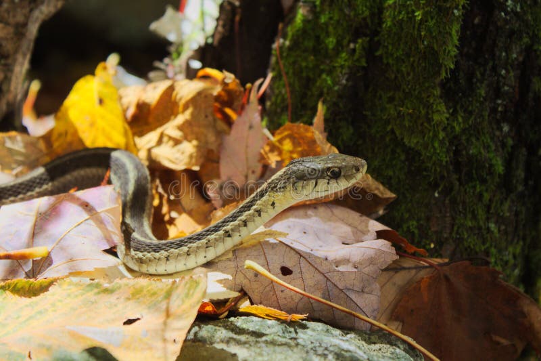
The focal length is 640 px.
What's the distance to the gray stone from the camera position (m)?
roughly 0.171 m
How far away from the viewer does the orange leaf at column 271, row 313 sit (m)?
roughly 0.182 m
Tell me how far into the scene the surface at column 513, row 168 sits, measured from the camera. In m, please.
roughly 0.235 m
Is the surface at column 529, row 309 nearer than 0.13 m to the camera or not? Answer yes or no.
no
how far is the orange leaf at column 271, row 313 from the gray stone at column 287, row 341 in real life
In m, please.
roughly 0.013 m
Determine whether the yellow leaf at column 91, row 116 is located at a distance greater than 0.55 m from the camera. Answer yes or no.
no
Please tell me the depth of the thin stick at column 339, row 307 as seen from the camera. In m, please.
roughly 0.182 m
